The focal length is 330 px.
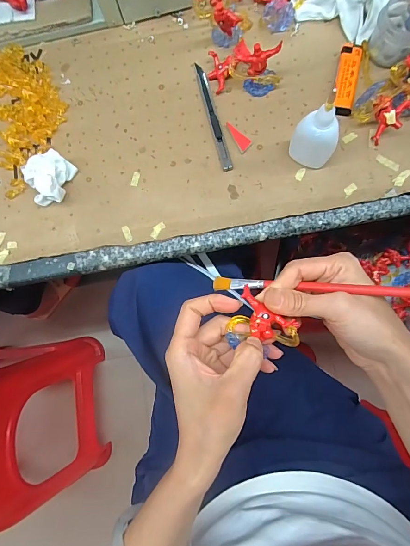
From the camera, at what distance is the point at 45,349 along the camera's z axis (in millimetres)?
1026

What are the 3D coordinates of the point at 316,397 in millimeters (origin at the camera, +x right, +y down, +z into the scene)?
(147, 164, 434)

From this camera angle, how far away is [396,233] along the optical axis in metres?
0.57

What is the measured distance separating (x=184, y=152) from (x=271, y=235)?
0.460 feet

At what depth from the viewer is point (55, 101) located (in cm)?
40.4

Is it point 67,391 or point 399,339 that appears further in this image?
point 67,391

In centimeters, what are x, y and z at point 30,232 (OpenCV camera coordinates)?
(-20.6, -4.8, 38.7)

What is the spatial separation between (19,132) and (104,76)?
0.412ft

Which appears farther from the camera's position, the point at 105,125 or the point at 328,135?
the point at 105,125

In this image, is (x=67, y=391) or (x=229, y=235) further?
(x=67, y=391)

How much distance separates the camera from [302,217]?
37.3 centimetres

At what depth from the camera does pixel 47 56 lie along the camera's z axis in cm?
41.8

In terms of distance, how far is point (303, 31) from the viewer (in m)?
0.40

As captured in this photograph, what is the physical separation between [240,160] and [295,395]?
0.30 metres

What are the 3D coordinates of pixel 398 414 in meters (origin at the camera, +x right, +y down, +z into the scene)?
(0.160, 0.117, 0.272)

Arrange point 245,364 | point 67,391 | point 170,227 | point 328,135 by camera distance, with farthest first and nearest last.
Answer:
1. point 67,391
2. point 170,227
3. point 328,135
4. point 245,364

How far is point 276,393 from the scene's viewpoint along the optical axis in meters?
0.41

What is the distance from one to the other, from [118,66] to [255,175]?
0.23 m

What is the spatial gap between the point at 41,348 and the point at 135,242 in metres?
0.82

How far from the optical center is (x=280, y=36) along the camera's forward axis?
0.40 m

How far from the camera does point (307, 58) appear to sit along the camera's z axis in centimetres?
39.4

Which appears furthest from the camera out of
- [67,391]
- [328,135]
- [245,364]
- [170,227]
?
[67,391]

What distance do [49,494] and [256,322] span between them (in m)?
0.84
